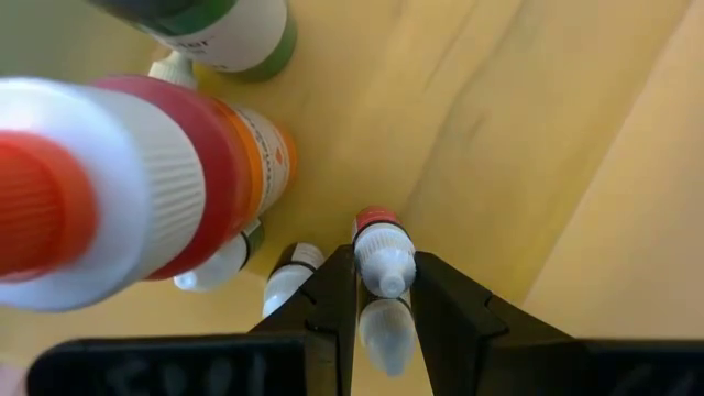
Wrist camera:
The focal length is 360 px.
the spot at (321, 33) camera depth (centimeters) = 12.8
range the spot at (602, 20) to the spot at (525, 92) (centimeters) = 3.8
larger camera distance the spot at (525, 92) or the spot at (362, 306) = spot at (525, 92)
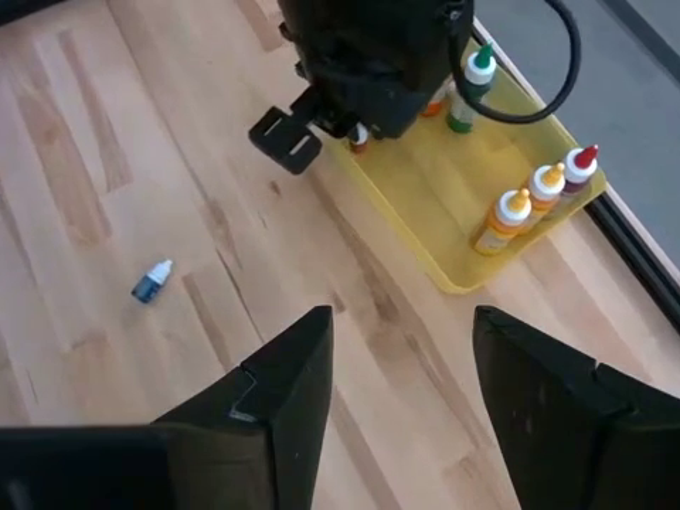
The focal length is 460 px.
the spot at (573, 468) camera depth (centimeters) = 6.9
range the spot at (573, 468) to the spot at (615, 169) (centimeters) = 160.8
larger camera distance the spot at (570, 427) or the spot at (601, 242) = spot at (601, 242)
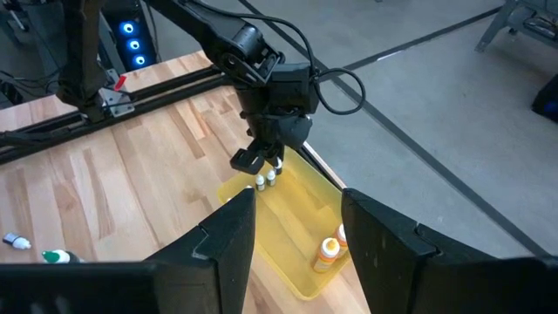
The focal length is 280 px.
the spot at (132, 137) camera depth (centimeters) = 67.8
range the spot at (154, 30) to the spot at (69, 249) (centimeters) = 240.3
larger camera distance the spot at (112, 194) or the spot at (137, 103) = spot at (137, 103)
